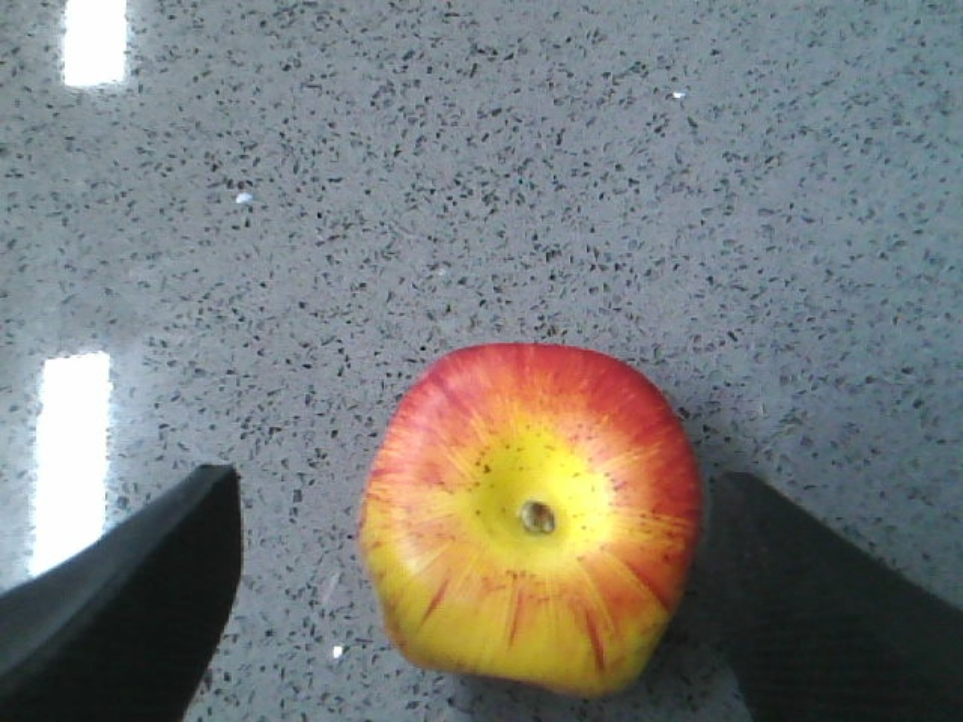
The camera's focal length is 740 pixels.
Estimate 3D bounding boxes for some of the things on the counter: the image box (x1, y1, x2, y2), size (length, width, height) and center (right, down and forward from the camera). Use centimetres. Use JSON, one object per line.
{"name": "red and yellow apple", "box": [360, 343, 701, 696], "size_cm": [5.8, 5.7, 10.5], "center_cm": [0.9, 2.7, 13.9]}

